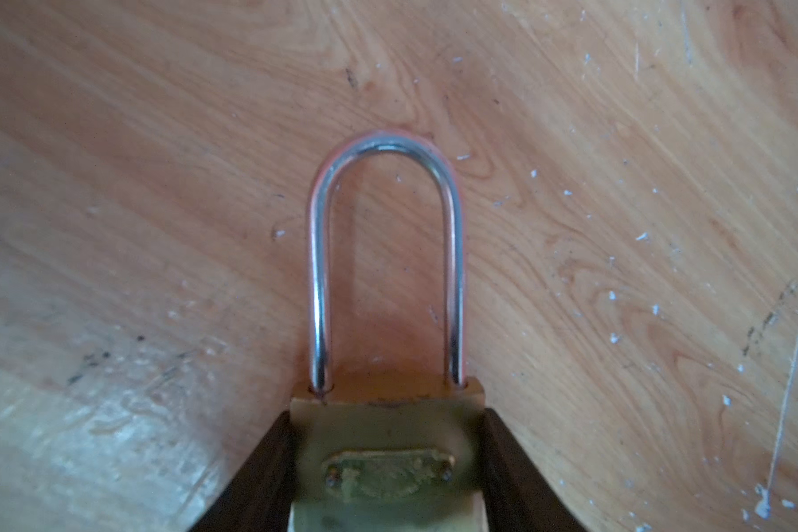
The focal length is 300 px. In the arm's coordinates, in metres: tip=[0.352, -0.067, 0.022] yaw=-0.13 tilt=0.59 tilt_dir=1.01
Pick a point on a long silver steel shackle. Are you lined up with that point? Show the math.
Long silver steel shackle: at (379, 141)
Where the gripper would land: (372, 411)
Offset right in the image ≈ 0.001 m
Offset up in the image ≈ 0.091 m
Image right, in the arm's axes = (cos(yaw), sin(yaw)) = (cos(-0.13), sin(-0.13)) = (0.992, -0.130)
Image up, in the arm's axes = (-sin(yaw), cos(yaw)) = (0.130, 0.992)
Move = offset right × image right + offset up × image up = 0.001 × (0.992, -0.130) + 0.091 × (0.130, 0.992) = (0.013, 0.090) m
Goal = tip + move = (0.352, -0.067) + (0.013, 0.090) = (0.365, 0.023) m
Distance to move = √(0.013² + 0.090²) = 0.091 m
Lined up (within 0.02 m)? 0.091 ≥ 0.02, so no
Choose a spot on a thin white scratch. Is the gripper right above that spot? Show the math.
Thin white scratch: at (686, 37)
Where the gripper would land: (372, 411)
Offset right in the image ≈ 0.167 m
Offset up in the image ≈ 0.161 m
Image right, in the arm's axes = (cos(yaw), sin(yaw)) = (cos(-0.13), sin(-0.13)) = (0.992, -0.130)
Image up, in the arm's axes = (-sin(yaw), cos(yaw)) = (0.130, 0.992)
Move = offset right × image right + offset up × image up = 0.167 × (0.992, -0.130) + 0.161 × (0.130, 0.992) = (0.187, 0.138) m
Goal = tip + move = (0.352, -0.067) + (0.187, 0.138) = (0.539, 0.071) m
Distance to move = √(0.187² + 0.138²) = 0.232 m
Lined up (within 0.02 m)? 0.232 ≥ 0.02, so no
